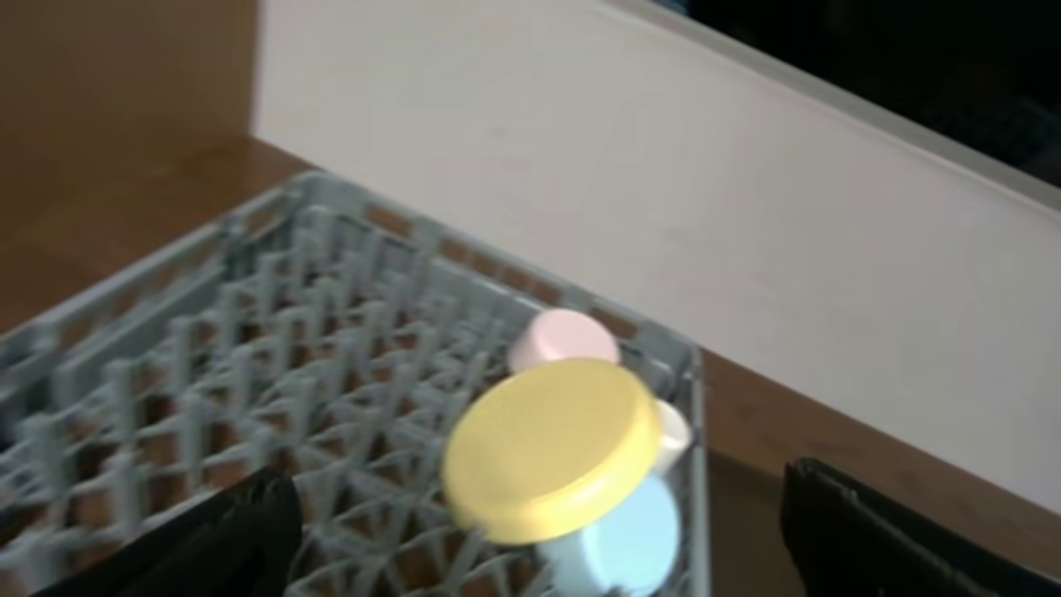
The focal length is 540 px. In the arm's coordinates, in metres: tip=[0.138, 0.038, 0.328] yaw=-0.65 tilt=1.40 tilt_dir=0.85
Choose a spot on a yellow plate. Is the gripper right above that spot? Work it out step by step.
Yellow plate: pixel (554, 440)
Where the gripper would land: below the picture
Error right in the picture: about 0.102 m
Error up in the picture: about 0.203 m
Picture right, in the arm's axes = (cos(yaw), sin(yaw)) = (cos(-0.65), sin(-0.65)) = (0.796, -0.605)
Picture up, in the arm's axes = (-sin(yaw), cos(yaw)) = (0.605, 0.796)
Move = error right * picture right + error up * picture up = 0.102 * (0.796, -0.605) + 0.203 * (0.605, 0.796) = (0.204, 0.100) m
New position = tip + move = (0.138, 0.038) + (0.204, 0.100) = (0.342, 0.138) m
Length of the move = sqrt(0.204^2 + 0.100^2) = 0.227 m
Lined up (within 0.02 m)? 0.227 >= 0.02, so no
